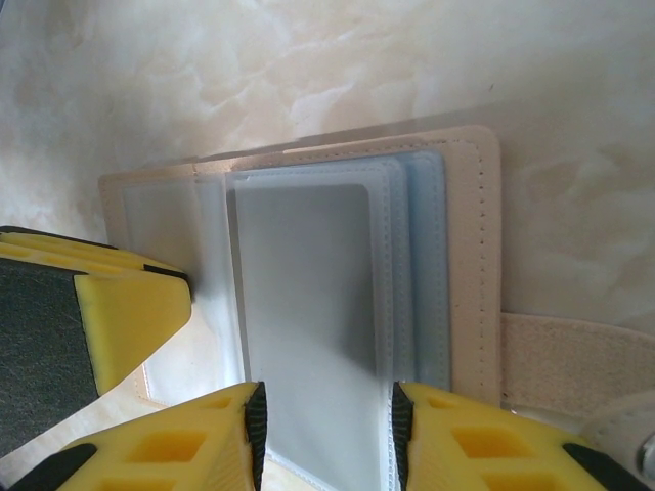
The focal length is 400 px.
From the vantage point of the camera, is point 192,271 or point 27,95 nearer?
point 192,271

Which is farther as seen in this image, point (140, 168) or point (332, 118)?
point (140, 168)

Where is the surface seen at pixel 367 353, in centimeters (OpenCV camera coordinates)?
(1.1, 2.9, 11.1)

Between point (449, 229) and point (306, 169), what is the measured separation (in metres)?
0.044

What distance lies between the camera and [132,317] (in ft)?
0.391

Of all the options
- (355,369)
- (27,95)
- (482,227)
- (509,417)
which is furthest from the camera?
(27,95)

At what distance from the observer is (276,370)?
13.6cm

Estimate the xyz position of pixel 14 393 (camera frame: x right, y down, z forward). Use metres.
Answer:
(-0.081, 0.037, 0.104)

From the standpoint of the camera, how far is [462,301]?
9.6cm

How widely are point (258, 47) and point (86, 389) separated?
0.109m

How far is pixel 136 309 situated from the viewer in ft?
0.396

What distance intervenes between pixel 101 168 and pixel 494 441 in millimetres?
186

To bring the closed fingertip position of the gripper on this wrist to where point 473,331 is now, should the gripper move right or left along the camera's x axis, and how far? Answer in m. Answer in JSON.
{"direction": "right", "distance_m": 0.034}

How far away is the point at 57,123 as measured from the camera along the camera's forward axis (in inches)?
7.76

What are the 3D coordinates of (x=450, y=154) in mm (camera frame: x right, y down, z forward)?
(28, -22, 92)

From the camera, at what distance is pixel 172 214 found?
0.510 feet

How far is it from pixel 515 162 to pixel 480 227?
0.052 feet

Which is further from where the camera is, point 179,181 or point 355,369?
point 179,181

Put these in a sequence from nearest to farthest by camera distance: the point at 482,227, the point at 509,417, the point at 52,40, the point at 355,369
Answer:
the point at 509,417, the point at 482,227, the point at 355,369, the point at 52,40

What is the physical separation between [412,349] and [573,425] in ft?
0.124

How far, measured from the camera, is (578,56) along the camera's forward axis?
0.076 m

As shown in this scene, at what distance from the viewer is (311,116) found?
0.368 feet

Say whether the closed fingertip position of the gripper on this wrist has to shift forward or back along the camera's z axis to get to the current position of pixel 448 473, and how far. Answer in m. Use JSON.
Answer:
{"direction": "back", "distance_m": 0.035}

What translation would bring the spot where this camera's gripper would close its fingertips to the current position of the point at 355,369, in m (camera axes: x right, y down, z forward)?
(0.007, -0.001, 0.022)

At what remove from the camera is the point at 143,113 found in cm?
15.6

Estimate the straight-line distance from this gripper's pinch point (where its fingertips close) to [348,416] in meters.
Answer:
0.032

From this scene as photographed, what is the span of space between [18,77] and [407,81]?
0.734ft
